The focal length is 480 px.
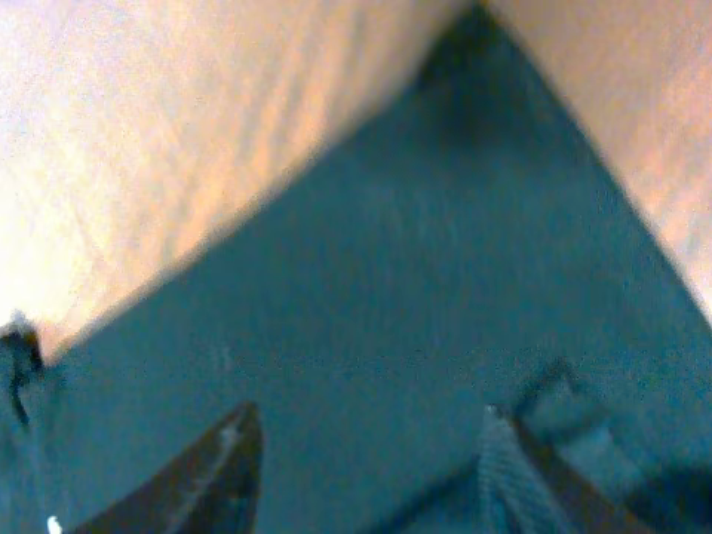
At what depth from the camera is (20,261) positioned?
0.361 m

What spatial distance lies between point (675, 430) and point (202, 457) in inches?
7.36

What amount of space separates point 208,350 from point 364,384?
101 mm

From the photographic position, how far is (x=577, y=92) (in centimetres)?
19.1

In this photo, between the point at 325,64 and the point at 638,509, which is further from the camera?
the point at 325,64

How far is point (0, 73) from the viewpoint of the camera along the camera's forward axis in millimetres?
358

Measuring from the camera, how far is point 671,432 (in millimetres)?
183

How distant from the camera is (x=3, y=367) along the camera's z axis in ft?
1.238

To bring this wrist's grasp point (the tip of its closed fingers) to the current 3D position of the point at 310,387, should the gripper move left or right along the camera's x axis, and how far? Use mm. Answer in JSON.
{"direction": "left", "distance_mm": 27}

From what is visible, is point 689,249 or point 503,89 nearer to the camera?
point 689,249

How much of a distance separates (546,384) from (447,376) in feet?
0.143

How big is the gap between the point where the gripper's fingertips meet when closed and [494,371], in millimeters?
131

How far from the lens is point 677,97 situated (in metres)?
0.175

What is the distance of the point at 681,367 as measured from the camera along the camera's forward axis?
0.180m

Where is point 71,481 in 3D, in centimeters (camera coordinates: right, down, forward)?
(-20.3, 15.3, 34.9)

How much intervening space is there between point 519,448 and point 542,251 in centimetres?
13.9

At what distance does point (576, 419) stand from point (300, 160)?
0.581ft

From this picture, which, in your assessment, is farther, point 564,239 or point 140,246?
point 140,246

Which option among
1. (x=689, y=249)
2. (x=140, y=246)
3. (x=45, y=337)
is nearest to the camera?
(x=689, y=249)

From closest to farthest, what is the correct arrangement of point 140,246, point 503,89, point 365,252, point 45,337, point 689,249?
point 689,249 < point 503,89 < point 365,252 < point 140,246 < point 45,337

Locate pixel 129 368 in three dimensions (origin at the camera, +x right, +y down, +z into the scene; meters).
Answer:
(-0.146, 0.066, 0.315)

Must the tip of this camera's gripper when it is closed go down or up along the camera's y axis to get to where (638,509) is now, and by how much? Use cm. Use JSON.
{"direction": "down", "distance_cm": 6.4}

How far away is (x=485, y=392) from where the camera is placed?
21.4cm

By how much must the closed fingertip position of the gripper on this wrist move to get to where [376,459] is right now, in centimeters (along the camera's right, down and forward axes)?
(0.7, 6.2, 14.6)

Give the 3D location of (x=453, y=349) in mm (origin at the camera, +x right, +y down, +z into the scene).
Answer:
(45, 38, 220)

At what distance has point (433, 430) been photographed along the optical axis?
22.6 cm

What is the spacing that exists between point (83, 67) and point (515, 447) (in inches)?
13.94
